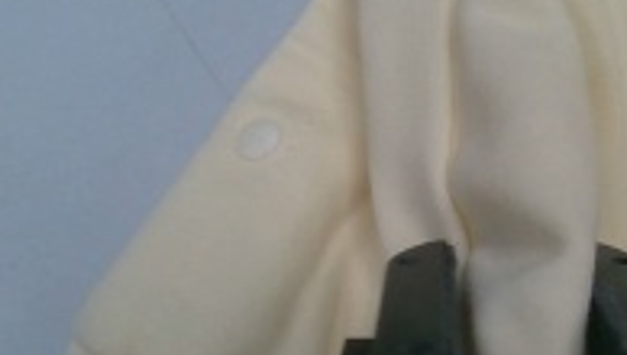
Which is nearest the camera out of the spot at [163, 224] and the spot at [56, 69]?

The closer one is the spot at [163, 224].

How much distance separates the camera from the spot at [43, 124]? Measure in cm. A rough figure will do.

The camera is 18 centimeters from the spot at [43, 124].

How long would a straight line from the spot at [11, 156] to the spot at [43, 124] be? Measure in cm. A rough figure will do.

1 centimeter or so.

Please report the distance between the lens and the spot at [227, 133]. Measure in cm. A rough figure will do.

Roughly 16 centimeters.

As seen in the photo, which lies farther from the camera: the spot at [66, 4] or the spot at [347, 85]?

The farther one is the spot at [66, 4].

